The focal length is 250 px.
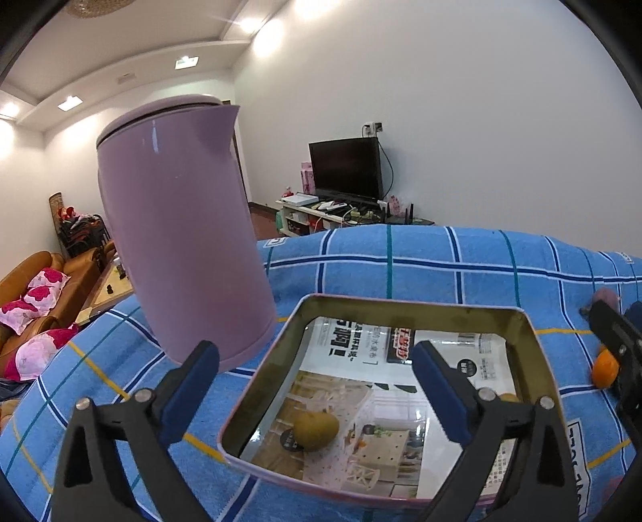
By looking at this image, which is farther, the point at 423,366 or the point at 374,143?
the point at 374,143

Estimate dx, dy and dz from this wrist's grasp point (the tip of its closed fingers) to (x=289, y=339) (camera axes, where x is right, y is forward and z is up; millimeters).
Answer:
(-19, 57, -16)

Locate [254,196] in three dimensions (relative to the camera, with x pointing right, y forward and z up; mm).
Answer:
(-1011, 3957, 1333)

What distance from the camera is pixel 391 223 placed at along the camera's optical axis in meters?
1.375

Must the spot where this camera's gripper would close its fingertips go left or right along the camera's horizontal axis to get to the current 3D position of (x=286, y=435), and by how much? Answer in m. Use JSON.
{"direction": "left", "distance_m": 0.019}

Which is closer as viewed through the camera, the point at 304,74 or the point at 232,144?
the point at 232,144

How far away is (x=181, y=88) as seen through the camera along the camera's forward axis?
2.741 m

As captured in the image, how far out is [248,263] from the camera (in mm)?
207

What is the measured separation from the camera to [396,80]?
3.775 feet

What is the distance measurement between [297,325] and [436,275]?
0.156m

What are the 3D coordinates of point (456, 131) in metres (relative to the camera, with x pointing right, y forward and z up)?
(0.789, 1.026, 0.796)

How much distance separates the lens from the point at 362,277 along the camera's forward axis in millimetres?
259

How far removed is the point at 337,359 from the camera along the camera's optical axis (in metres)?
0.199

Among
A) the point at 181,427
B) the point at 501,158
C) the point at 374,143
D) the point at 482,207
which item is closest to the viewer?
the point at 181,427

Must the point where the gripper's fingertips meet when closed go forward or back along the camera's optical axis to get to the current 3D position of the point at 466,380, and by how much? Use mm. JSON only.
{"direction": "back", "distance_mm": 59}

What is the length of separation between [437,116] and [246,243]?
1.460 meters

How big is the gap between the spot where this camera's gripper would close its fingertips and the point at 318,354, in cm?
8.3

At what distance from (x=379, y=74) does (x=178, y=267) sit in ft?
5.932

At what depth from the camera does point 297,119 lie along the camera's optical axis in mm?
2185

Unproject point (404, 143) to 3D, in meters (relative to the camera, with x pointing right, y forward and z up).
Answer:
(0.586, 1.356, 0.852)

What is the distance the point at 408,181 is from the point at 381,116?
1.662ft

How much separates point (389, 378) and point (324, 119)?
7.341 ft

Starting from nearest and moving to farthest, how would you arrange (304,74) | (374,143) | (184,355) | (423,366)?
(423,366) < (184,355) < (374,143) < (304,74)

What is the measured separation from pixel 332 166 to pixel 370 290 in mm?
1822

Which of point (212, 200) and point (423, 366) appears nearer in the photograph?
point (423, 366)

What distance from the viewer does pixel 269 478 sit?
0.089 meters

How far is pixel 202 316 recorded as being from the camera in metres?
0.180
